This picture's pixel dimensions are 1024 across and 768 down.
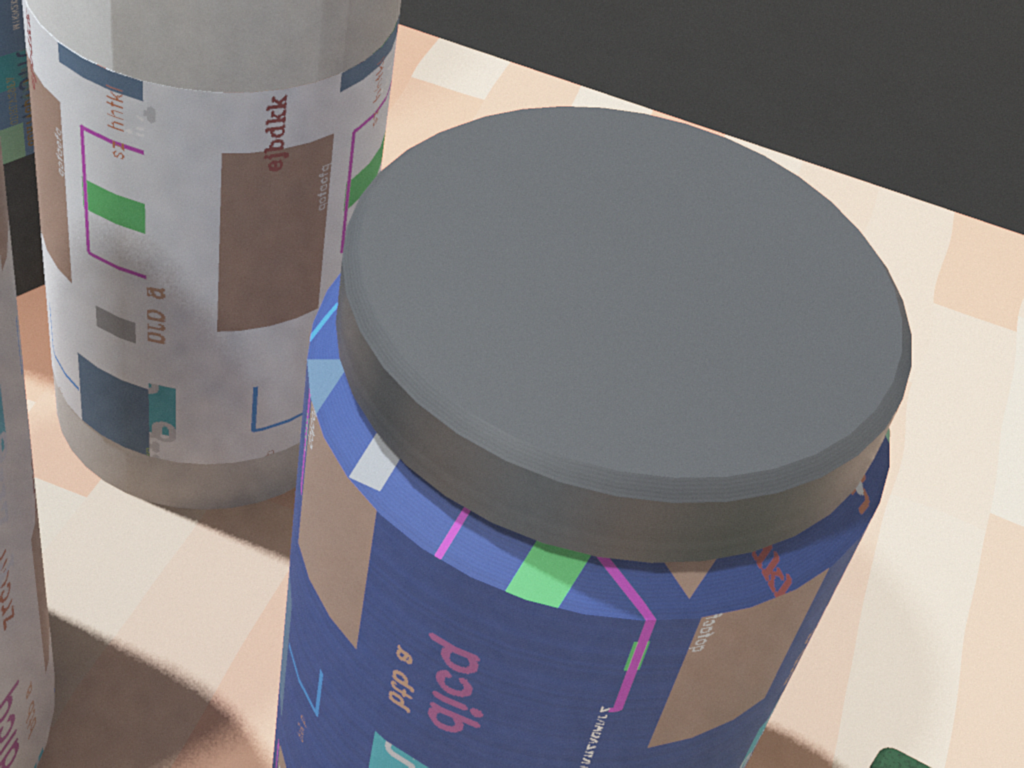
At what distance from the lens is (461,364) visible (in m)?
0.177

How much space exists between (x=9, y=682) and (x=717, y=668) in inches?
4.71

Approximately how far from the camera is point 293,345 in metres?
0.300

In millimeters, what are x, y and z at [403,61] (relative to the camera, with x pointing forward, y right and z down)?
(457, -33, -98)

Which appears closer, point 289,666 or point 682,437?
point 682,437

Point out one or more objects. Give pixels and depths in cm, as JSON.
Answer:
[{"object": "jar", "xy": [579, 449], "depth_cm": 17.0}]

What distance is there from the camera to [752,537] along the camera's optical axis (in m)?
0.179

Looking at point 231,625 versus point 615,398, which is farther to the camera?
point 231,625

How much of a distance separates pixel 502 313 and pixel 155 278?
0.115 metres

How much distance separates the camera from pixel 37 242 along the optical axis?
356 millimetres

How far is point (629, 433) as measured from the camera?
173mm

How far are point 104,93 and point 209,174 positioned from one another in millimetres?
22

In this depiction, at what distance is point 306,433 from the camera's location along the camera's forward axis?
203 millimetres

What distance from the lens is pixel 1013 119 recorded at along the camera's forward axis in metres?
1.912

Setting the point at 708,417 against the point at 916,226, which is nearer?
the point at 708,417

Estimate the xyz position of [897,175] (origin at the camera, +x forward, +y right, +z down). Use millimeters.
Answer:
(1784, 456, -247)

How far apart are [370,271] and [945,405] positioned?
0.786 feet

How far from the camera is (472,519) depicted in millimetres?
181
